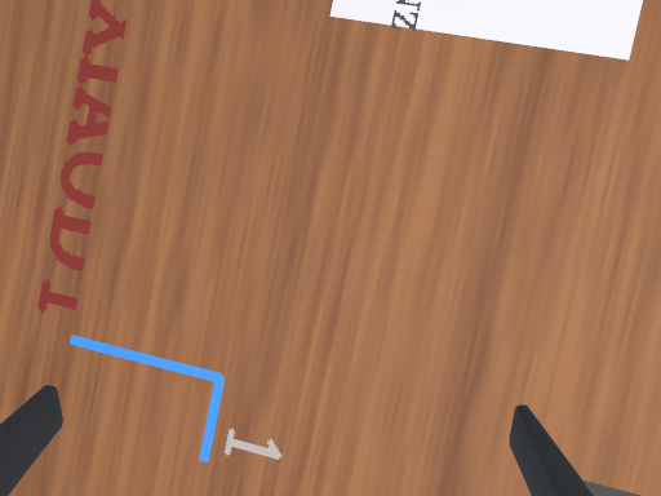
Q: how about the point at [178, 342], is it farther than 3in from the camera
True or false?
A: True.
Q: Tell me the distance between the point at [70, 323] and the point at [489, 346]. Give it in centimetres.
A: About 11.0cm apart.
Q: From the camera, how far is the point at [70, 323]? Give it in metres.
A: Looks like 0.141m.
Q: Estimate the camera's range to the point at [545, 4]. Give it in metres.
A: About 0.120m from the camera.
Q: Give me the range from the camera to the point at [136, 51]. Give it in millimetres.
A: Depth: 136mm.
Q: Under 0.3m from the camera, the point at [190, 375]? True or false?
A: True.
